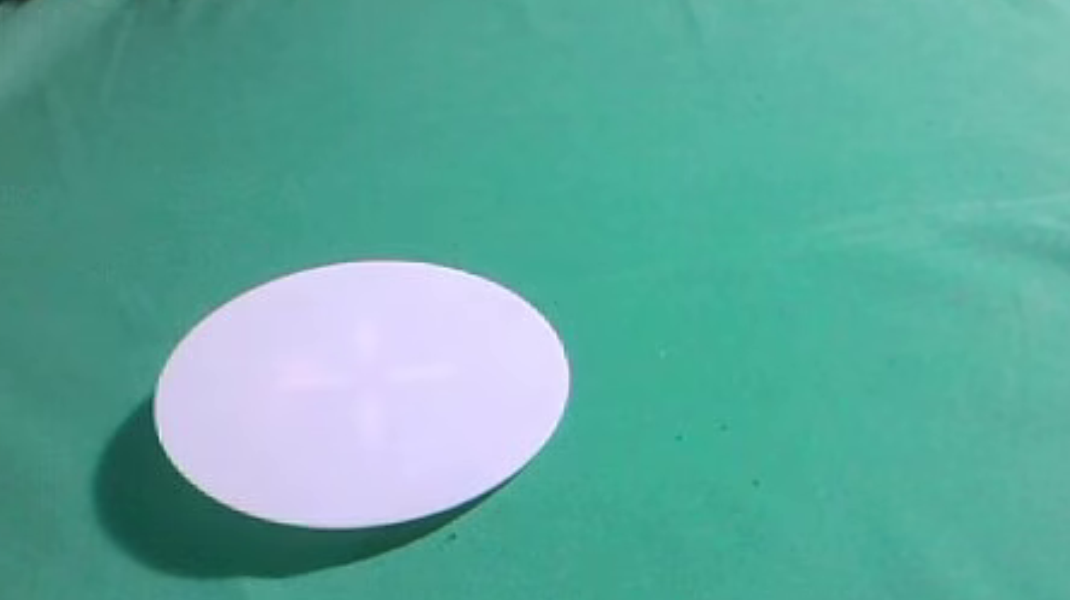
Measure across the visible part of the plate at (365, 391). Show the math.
Physical span: about 11.7 cm
Edge pixels: (155, 409), (569, 380)
Apparent span = sqrt((569 - 155)^2 + (409 - 380)^2) = 415 px
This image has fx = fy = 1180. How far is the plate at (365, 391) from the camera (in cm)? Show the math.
Depth = focal length * physical span / apparent span = 1180 * 11.7 / 415 = 33.3 cm
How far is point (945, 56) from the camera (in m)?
0.483
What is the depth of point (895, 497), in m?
0.300
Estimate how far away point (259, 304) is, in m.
0.371
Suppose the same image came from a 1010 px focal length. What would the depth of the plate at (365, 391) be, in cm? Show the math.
Depth = focal length * physical span / apparent span = 1010 * 11.7 / 415 = 28.5 cm
